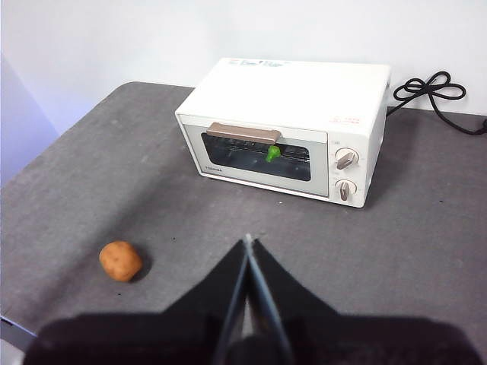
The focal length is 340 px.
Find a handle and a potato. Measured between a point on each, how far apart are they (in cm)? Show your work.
Handle: at (218, 129), depth ≈ 61.8 cm
Potato: at (120, 261), depth ≈ 62.1 cm
Offset across the image ≈ 29.8 cm
Depth offset = 62.1 - 61.8 = 0.3 cm
Straight-line distance = √(offset across the image² + depth offset²) = √(29.8² + 0.3²) = 29.8 cm
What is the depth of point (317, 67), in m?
0.678
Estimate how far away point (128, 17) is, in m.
1.021
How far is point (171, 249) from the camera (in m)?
0.686
